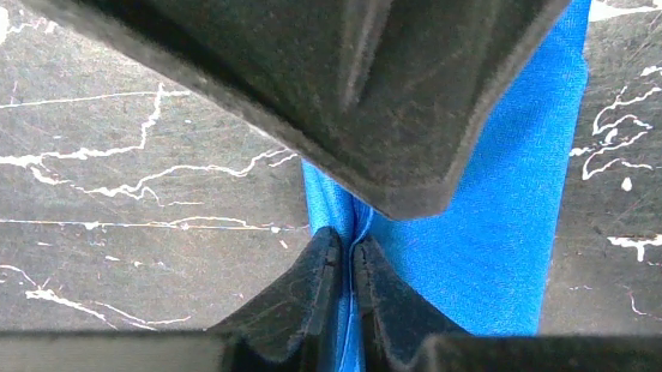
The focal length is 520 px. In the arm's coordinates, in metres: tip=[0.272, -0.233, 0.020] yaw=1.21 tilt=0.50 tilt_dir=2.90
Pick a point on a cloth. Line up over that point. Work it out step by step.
Cloth: at (470, 253)
Where the gripper would land: (347, 228)
Error right in the picture ~ 0.035 m
Error up in the picture ~ 0.001 m
Picture right, in the arm's axes = (cos(yaw), sin(yaw)) = (cos(1.21), sin(1.21)) = (0.353, 0.936)
Picture up, in the arm's axes = (-sin(yaw), cos(yaw)) = (-0.936, 0.353)
Move = error right * picture right + error up * picture up = 0.035 * (0.353, 0.936) + 0.001 * (-0.936, 0.353) = (0.011, 0.033) m
Target = tip + move = (0.272, -0.233) + (0.011, 0.033) = (0.283, -0.200) m
Distance to move = sqrt(0.011**2 + 0.033**2) = 0.035 m
Lined up before moving (within 0.02 m)? 0.035 >= 0.02, so no
